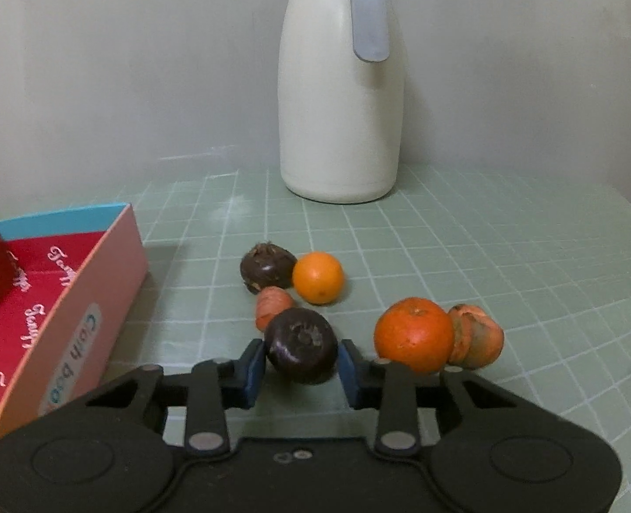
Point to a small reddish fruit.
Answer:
[271,304]

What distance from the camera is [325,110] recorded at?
262mm

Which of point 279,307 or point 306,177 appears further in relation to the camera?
point 306,177

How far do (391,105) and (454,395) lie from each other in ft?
0.872

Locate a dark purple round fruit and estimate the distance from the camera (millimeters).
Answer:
(302, 346), 129 millimeters

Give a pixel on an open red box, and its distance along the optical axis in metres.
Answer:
(27, 306), 0.178 metres

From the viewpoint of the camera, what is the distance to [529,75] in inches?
14.89

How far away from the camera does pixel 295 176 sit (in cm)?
31.7

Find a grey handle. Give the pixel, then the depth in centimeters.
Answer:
(370,24), 18.7 centimeters

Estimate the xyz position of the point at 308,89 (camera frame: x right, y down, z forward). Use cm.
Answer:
(-0.5, -14.5, 25.7)

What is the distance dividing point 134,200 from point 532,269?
41.8cm

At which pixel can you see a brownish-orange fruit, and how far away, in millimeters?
(476, 336), 141 millimeters

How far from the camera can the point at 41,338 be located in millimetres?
96

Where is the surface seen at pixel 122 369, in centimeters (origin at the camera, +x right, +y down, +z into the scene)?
(-10.7, 6.2, 15.1)

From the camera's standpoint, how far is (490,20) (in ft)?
1.089

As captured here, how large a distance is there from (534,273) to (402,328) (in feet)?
0.552

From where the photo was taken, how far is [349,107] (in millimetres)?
258

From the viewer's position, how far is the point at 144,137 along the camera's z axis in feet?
1.283

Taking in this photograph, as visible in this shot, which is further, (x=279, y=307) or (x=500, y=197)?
(x=500, y=197)

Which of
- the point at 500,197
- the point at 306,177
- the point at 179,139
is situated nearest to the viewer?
the point at 306,177

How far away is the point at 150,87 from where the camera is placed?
0.356 meters

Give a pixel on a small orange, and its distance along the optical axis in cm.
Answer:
(318,276), 18.6 cm

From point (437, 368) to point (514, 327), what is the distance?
7.9cm
